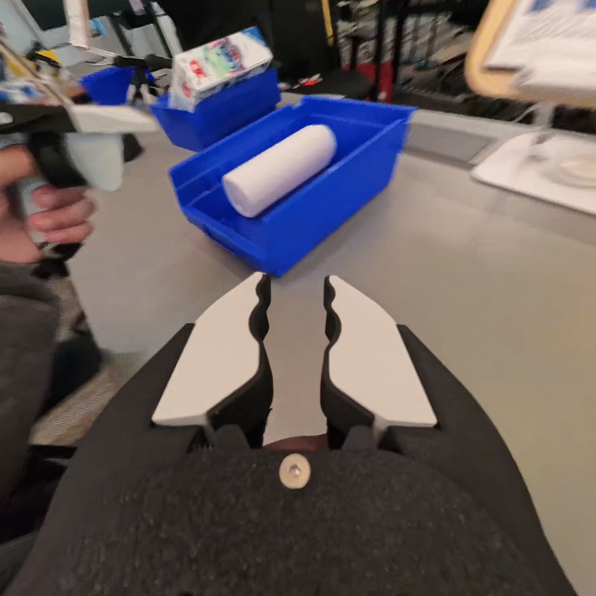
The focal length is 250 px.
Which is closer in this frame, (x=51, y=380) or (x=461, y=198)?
(x=51, y=380)

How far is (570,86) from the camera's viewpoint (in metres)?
0.25

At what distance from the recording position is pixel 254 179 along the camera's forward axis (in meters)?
0.37

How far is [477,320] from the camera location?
258 millimetres

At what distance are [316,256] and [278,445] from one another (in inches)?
9.08

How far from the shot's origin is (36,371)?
8.89 inches

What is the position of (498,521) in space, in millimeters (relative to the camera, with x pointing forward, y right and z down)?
(46, 37, 41)

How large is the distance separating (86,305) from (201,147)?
1.562 ft

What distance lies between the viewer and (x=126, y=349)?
0.31 meters

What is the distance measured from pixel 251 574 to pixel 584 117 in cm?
246.6

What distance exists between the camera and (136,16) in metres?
2.53

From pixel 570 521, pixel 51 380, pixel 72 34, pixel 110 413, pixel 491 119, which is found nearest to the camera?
pixel 110 413

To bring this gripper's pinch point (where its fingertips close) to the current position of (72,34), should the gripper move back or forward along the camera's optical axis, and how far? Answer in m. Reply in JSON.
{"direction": "forward", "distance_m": 1.365}

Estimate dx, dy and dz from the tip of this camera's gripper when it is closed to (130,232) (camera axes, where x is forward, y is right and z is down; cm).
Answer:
(32.0, -30.9, -11.1)

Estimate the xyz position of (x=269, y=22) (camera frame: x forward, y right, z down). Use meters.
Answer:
(0.907, -0.102, -1.000)

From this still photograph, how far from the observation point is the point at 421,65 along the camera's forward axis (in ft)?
8.77

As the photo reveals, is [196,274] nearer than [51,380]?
No

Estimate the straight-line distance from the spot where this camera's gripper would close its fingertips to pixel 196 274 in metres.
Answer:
0.27

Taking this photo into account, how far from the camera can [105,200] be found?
22.15 inches

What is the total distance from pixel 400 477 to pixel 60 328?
169.0 centimetres

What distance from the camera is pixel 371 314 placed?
0.10 meters

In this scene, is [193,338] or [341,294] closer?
[193,338]

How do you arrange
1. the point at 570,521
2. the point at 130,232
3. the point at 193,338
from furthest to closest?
the point at 130,232 → the point at 570,521 → the point at 193,338

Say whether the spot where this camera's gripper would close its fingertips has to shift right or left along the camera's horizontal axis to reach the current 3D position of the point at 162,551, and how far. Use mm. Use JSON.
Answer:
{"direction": "left", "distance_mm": 21}

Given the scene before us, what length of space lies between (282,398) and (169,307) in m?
0.20

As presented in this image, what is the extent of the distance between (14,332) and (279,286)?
0.829 ft

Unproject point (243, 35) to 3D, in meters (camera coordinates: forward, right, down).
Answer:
(0.566, -0.123, -0.595)
